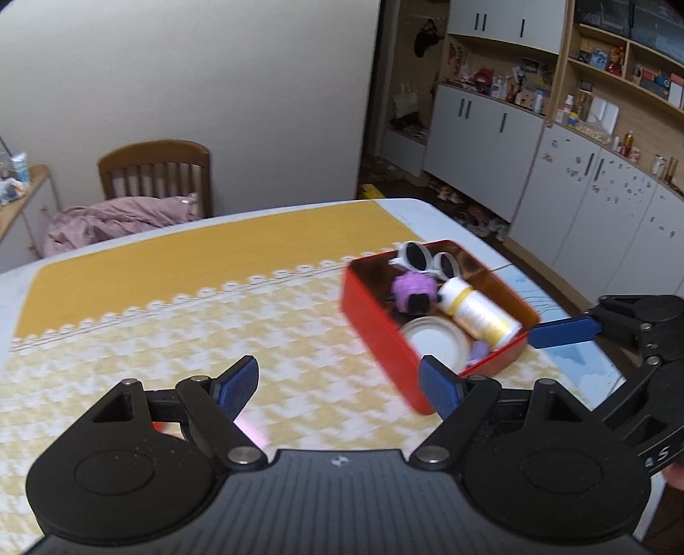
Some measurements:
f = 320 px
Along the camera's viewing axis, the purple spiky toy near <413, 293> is 362 millimetres out.
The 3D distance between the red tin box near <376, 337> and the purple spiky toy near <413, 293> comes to 73 millimetres.
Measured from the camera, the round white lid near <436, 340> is 318 millimetres away.
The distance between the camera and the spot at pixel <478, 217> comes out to 2258 millimetres.
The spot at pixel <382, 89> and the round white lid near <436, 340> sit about 3097 millimetres from each other.
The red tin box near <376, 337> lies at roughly 329 millimetres from the camera.
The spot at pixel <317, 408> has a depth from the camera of 292 millimetres.
